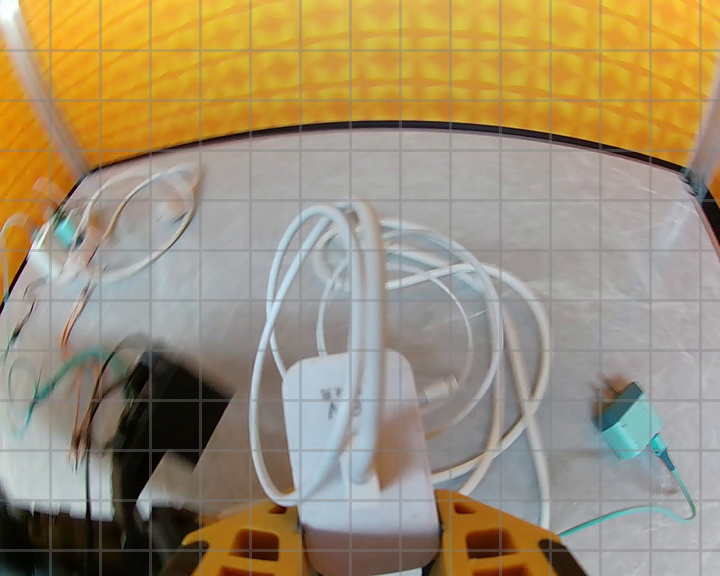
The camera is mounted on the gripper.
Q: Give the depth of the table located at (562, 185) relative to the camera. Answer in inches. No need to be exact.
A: ~15 inches
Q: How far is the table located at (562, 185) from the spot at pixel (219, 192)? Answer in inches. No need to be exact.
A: ~17 inches
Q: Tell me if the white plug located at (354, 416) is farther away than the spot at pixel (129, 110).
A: nope
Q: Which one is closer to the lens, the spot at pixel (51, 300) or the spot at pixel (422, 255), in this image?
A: the spot at pixel (422, 255)
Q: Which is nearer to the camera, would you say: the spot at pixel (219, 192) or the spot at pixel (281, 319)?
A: the spot at pixel (281, 319)
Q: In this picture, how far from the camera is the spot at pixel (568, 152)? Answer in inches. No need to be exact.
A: ~16 inches
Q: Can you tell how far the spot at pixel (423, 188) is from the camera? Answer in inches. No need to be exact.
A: ~15 inches
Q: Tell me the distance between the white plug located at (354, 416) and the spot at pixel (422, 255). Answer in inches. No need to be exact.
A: ~11 inches
